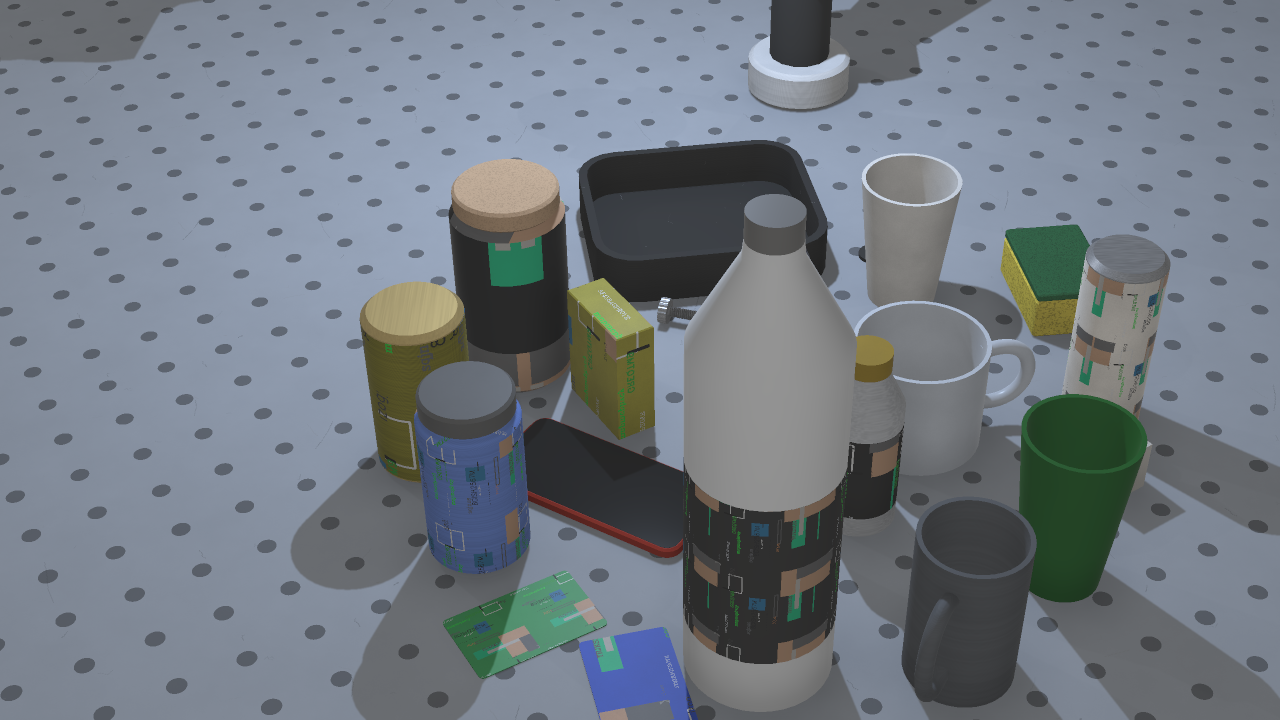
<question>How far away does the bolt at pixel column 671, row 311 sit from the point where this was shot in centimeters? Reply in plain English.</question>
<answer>That's 128.4 cm.</answer>
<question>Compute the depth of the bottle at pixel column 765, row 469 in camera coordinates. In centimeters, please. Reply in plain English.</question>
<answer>88.4 cm.</answer>
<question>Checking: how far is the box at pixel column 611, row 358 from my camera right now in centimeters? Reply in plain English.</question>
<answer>The depth is 115.0 cm.</answer>
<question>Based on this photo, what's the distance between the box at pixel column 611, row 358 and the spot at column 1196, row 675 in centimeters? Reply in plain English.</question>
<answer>41.1 cm or so.</answer>
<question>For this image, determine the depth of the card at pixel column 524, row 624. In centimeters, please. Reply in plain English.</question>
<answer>The depth is 105.2 cm.</answer>
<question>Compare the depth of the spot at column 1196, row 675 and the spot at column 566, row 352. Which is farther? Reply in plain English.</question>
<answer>I think the spot at column 566, row 352.</answer>
